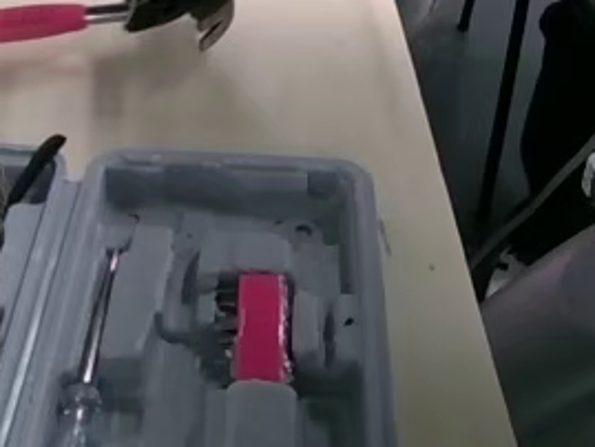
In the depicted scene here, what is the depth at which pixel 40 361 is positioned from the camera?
288mm

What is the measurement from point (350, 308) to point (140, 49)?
8.20 inches

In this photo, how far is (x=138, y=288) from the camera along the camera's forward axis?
0.32 metres

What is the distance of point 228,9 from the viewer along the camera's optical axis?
427 mm

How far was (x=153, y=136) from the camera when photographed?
402 mm

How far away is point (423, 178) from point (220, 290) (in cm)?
11.6

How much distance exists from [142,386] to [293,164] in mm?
106

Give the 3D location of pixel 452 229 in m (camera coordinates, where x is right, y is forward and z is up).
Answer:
(0.063, 0.364, -0.001)

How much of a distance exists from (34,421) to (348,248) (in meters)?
0.13

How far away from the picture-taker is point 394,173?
38.6cm

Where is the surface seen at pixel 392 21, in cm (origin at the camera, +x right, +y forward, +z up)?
(5.1, 46.4, 10.9)

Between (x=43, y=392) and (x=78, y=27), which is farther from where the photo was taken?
(x=78, y=27)

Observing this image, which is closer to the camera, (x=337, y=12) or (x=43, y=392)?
(x=43, y=392)

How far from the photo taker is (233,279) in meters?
0.32

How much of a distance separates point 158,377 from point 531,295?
0.25 m

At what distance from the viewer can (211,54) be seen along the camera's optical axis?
0.45m

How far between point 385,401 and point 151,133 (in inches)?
7.09

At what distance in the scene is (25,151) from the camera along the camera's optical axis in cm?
36.3

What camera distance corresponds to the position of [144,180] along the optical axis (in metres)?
0.35

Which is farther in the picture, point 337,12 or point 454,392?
point 337,12

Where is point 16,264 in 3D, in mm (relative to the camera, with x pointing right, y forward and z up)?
(-103, 318, -15)
